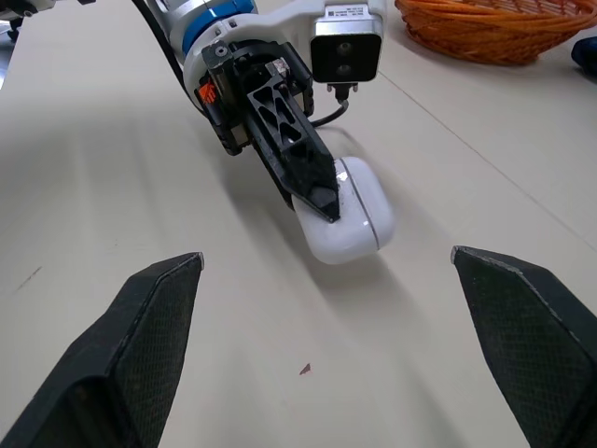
Could you work out the distance between the surface at column 398, row 381 and the surface at column 368, row 275?
6.0 cm
Check whether the distance from the camera to the surface at column 235, row 429 exceeds 30 cm. Yes or no?
no
The surface at column 301, row 283 is how far from the camera?
20.6 cm
For this image, determine the depth of the surface at column 467, row 152.
30.8 cm
How far is it from the surface at column 301, row 283 over to the surface at column 459, row 118?
25.0 cm
